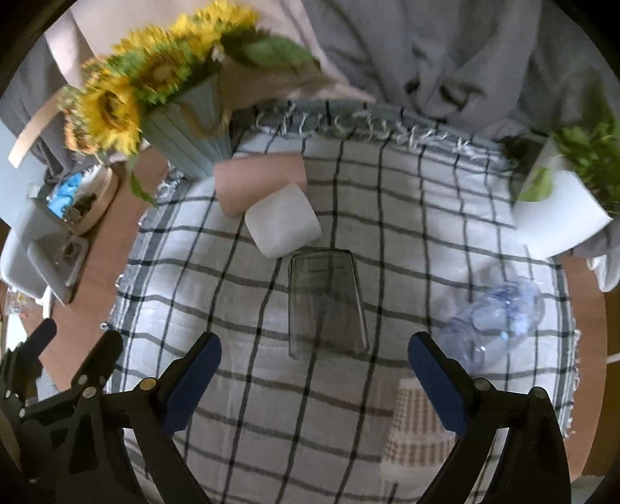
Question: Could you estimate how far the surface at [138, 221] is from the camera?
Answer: about 326 mm

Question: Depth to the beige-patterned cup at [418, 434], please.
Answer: about 140 mm

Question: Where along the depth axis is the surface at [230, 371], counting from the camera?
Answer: about 225 mm

